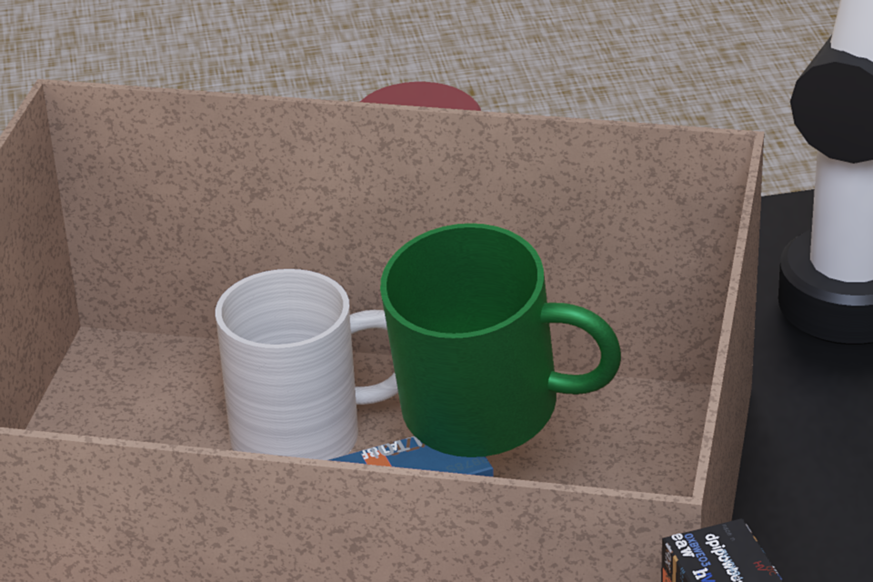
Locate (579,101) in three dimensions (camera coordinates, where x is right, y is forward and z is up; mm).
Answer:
(204, 3364, 270)

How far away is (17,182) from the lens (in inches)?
50.38

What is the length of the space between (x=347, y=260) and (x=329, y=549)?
307mm

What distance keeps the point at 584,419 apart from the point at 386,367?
122 mm

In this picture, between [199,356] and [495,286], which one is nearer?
[495,286]

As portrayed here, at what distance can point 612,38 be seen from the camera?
3.50m

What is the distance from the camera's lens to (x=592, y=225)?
4.220 feet

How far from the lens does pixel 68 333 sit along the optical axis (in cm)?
138.1

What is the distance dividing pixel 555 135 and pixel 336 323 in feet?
0.50

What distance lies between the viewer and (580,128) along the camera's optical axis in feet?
4.11

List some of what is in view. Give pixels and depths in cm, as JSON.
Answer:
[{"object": "mug", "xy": [490, 366], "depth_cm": 112.5}]

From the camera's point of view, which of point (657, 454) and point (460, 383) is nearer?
point (460, 383)

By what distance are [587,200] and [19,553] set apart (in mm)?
370

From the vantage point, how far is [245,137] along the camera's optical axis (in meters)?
1.30

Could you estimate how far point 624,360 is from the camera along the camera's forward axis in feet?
4.38

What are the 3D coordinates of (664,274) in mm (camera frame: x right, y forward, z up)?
(125, 1295, 9)

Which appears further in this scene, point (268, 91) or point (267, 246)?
point (268, 91)

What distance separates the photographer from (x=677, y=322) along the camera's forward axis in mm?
1313
